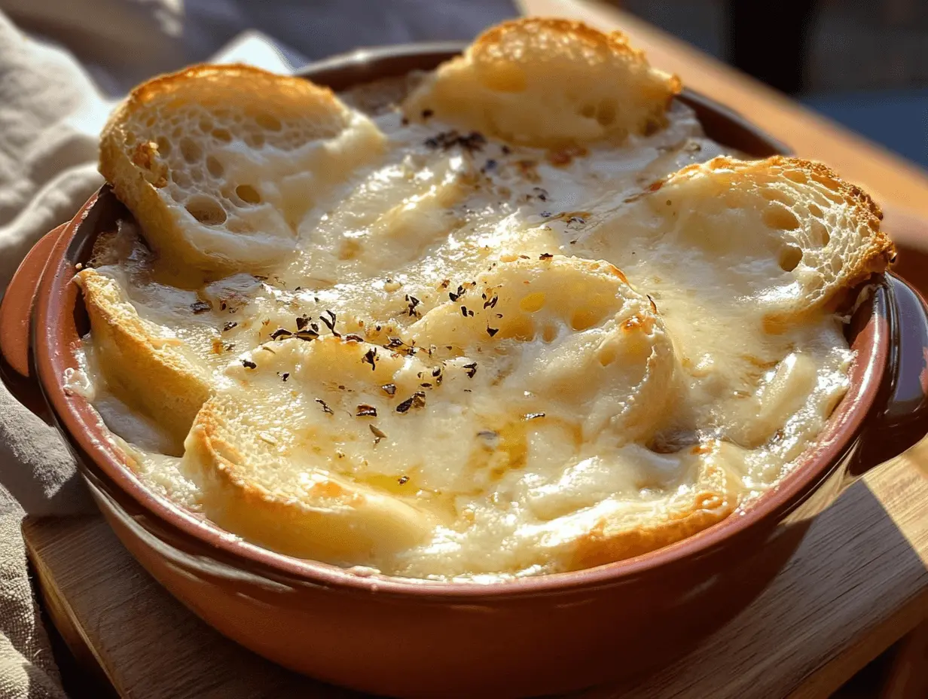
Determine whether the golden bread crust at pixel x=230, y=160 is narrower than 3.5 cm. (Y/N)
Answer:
N
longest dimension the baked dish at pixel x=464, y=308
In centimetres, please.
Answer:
15.5 cm
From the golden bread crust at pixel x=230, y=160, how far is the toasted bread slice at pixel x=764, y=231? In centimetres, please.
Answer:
11.9 cm
